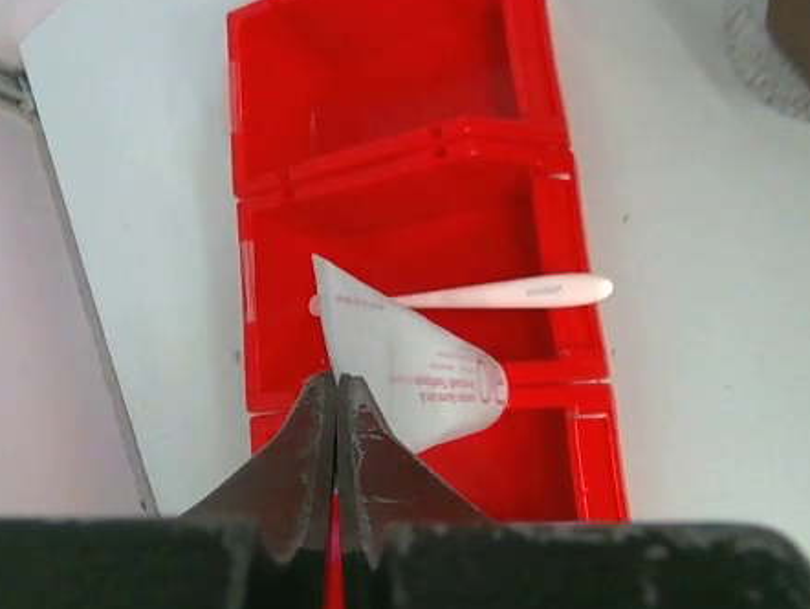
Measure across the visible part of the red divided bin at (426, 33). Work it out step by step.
Physical size ≈ 17.9 cm
Opposite edges: (231, 78), (548, 26)
Size in the image = √((548 − 231)² + (78 − 26)²) = 321 px
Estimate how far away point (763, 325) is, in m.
0.346
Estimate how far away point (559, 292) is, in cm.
34.0
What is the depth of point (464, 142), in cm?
35.0
